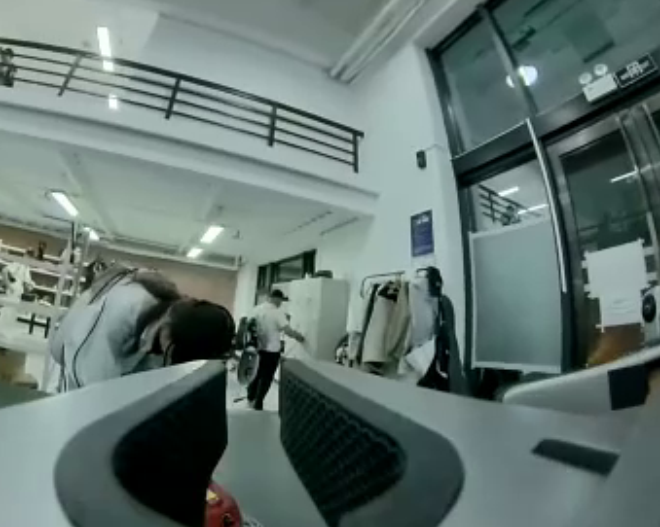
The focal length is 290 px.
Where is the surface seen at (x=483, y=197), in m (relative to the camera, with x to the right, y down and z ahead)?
(1.666, -0.656, 3.097)

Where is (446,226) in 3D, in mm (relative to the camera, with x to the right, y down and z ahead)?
(1187, -349, 3011)

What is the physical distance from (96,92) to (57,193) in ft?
5.893

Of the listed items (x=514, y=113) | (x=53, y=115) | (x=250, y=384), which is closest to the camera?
(x=53, y=115)

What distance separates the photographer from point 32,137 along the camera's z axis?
5.707 feet

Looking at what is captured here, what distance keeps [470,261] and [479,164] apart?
1.000 meters

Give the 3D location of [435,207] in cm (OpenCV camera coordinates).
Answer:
(111.3, -56.4, 310.6)

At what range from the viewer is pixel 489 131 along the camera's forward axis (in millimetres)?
3046

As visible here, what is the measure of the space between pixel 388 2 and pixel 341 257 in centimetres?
369.8

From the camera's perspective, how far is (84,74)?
7.234 feet

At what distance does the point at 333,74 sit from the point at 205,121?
7.916 ft

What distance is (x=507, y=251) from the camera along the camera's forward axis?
9.113 feet

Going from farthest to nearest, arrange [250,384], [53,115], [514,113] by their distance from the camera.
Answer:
[250,384], [514,113], [53,115]

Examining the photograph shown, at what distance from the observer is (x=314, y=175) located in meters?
3.403

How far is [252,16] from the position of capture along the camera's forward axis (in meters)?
3.317

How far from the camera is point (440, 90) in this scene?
3.467m

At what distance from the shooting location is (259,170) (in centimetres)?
306.6

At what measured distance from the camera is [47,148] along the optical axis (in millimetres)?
2015

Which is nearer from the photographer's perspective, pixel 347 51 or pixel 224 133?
pixel 224 133

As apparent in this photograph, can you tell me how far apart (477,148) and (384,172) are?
1.197m

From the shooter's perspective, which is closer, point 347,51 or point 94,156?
point 94,156

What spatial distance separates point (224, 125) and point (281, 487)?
3.443 meters

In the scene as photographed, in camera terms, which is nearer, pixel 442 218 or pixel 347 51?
pixel 442 218
